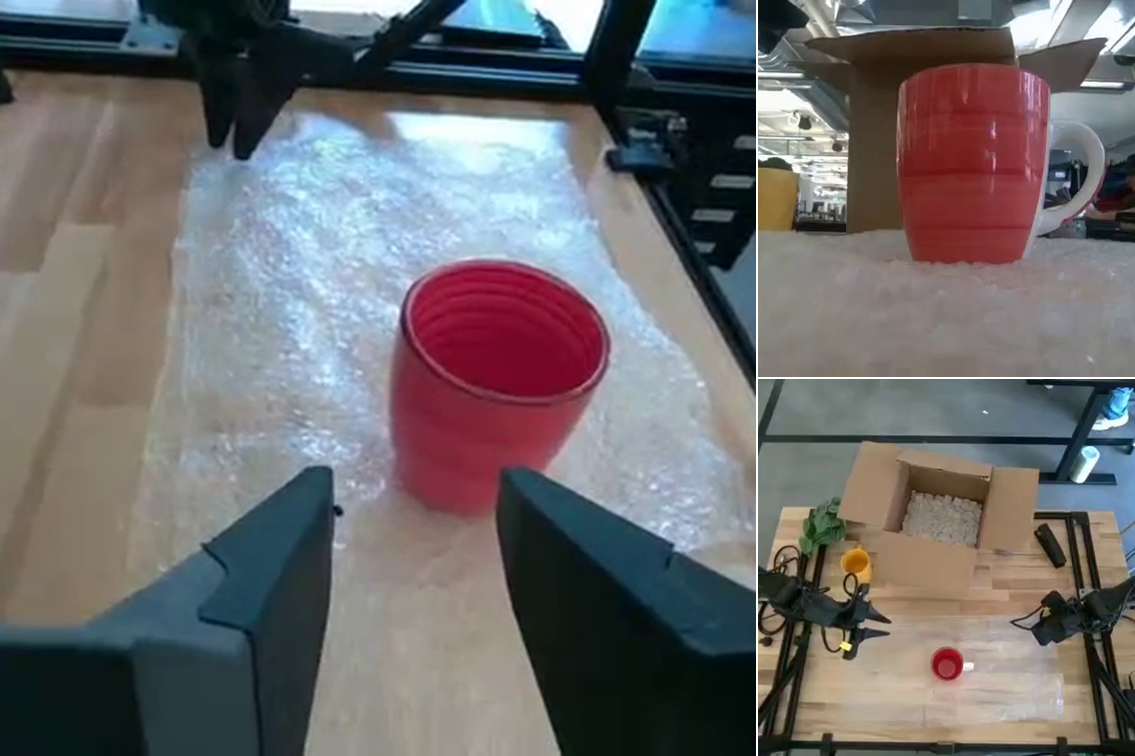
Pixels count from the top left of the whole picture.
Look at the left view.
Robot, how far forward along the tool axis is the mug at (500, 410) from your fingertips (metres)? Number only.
0.150
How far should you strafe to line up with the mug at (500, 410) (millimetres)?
47 to the right
